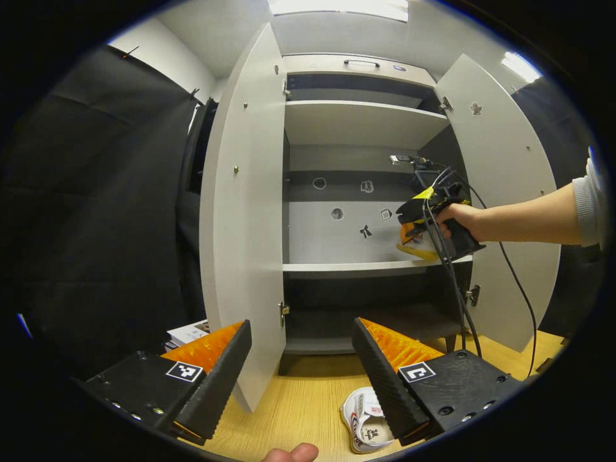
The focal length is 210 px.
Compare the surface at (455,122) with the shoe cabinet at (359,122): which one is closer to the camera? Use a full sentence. Weighing the surface at (455,122) against the shoe cabinet at (359,122) for camera distance, the nearer is the surface at (455,122).
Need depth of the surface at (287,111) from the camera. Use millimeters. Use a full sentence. The range from the camera to the surface at (287,111) is 450 millimeters.
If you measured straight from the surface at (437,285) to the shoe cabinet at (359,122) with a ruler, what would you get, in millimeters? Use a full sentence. The segment joining the surface at (437,285) and the shoe cabinet at (359,122) has a length of 594 millimeters.
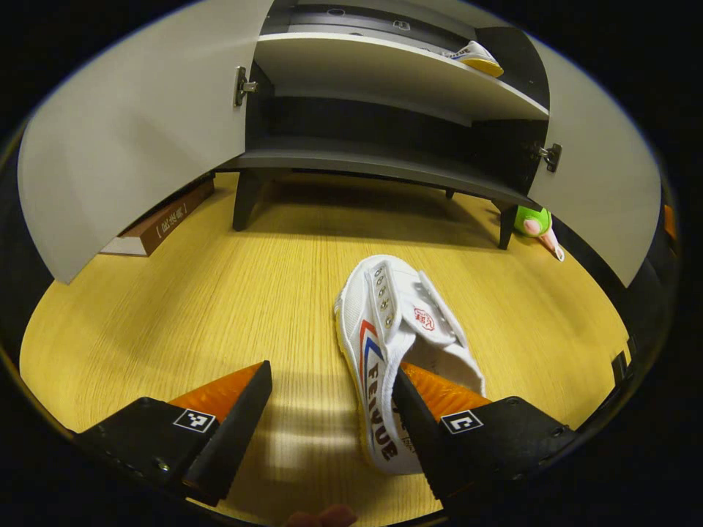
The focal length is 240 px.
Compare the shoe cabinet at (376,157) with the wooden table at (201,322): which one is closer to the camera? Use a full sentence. Weighing the shoe cabinet at (376,157) against the wooden table at (201,322) for camera distance, the nearer is the wooden table.
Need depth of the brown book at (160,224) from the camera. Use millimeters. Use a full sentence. The range from the camera to the brown book at (160,224) is 253 millimeters.
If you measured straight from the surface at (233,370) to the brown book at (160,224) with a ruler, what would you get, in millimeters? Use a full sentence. The segment joining the surface at (233,370) and the brown book at (160,224) has a length of 264 millimeters.
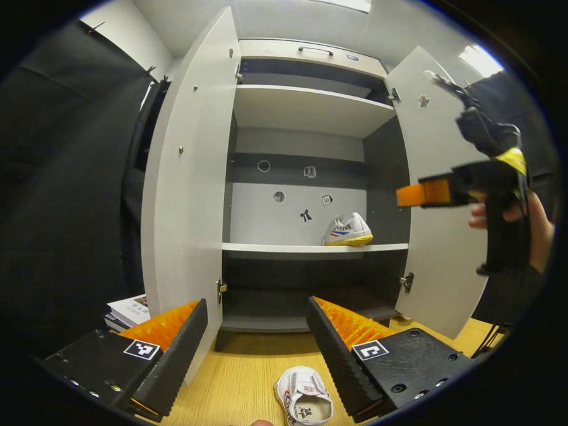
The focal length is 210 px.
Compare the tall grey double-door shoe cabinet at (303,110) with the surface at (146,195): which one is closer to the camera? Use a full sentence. Weighing the tall grey double-door shoe cabinet at (303,110) against the surface at (146,195) for camera distance, the nearer is the surface at (146,195).
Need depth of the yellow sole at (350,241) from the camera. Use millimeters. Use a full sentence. The range from the camera to the yellow sole at (350,241) is 400 millimeters.
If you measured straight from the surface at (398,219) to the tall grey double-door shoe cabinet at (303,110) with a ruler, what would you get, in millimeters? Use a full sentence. The segment joining the surface at (398,219) and the tall grey double-door shoe cabinet at (303,110) has a length of 444 millimeters.
